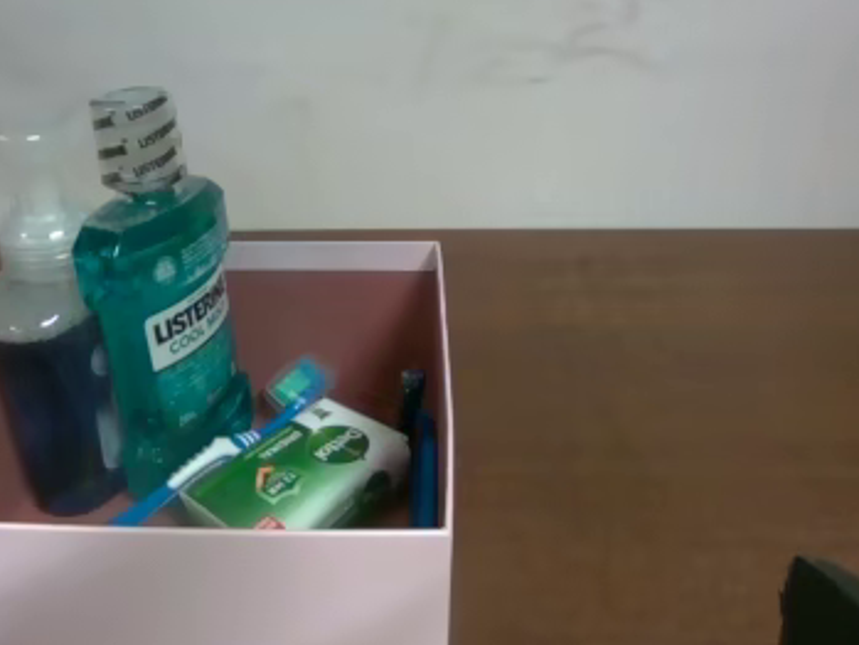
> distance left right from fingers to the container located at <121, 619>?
Probably 7.0 cm left.
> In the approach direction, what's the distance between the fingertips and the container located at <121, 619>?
Roughly 10.6 cm ahead of the tips.
